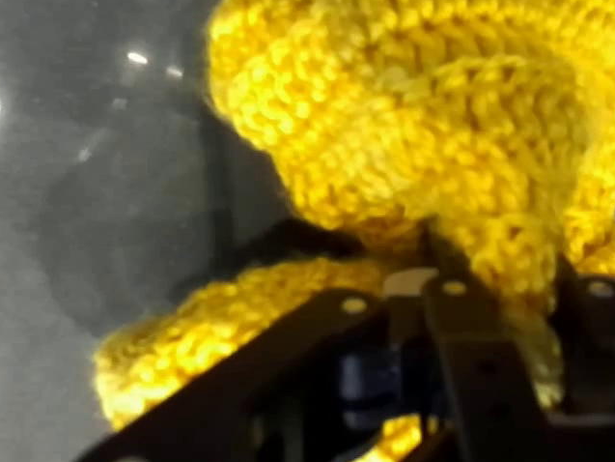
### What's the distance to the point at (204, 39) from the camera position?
About 19.3 cm.

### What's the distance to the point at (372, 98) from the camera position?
About 14.4 cm.

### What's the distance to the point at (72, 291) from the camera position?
About 21.1 cm.

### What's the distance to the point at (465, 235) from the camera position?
About 13.4 cm.

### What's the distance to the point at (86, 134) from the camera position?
About 19.7 cm.

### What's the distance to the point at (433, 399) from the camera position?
About 11.3 cm.

